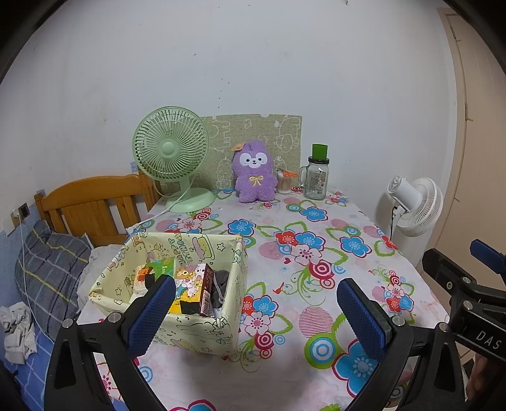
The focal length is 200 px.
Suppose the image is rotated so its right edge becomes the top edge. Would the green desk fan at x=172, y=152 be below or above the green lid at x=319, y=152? Below.
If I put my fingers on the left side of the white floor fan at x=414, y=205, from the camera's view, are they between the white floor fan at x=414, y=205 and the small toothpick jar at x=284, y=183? Yes.
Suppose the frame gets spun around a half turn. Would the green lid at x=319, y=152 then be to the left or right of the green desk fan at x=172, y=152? Left.
